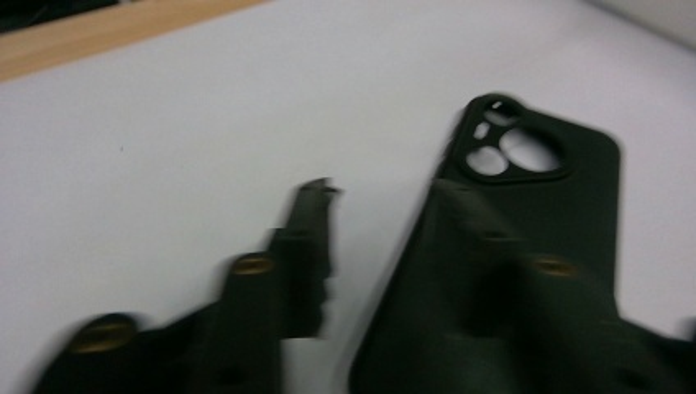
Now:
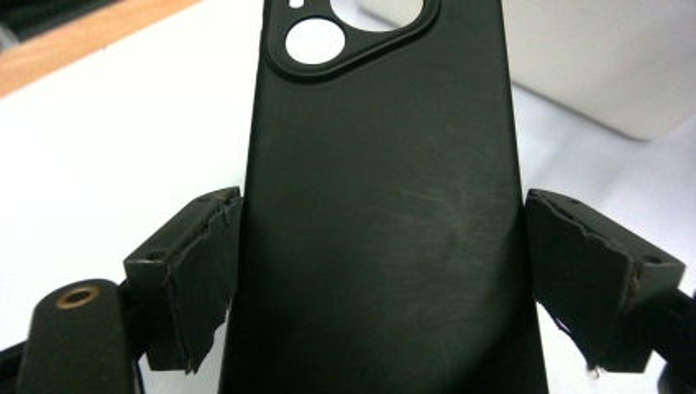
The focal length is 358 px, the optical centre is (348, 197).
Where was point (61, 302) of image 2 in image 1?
on the gripper
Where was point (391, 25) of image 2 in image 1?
[623, 15]
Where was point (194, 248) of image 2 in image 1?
on the gripper
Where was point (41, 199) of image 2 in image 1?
[230, 135]
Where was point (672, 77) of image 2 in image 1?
out of view
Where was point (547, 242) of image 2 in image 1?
on the gripper
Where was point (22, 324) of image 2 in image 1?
[212, 278]
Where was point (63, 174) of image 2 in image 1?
[253, 113]
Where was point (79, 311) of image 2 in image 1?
on the gripper
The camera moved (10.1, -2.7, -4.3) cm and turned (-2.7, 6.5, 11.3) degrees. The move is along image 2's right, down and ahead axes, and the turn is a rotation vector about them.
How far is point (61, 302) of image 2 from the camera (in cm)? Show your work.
In image 1: it moves with the camera, so can't triangulate
Depth: about 5.8 cm
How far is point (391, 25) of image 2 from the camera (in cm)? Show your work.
In image 1: (623, 15)
Lens distortion: small
Corrected for the turn = (623, 15) rotated by (2.7, -6.5, -11.3) degrees = (531, -38)
Shift in x = 531 - 391 = 140 px
Pixels from centre = 531 - 348 = 183 px
Depth = (focal length * move right - pixels from centre * move ahead) / shift = (358 * 10.1 - 183 * (-4.3)) / 140 = (3615.8 - (-786.9)) / 140 = 4402.7 / 140 = 31.4 cm
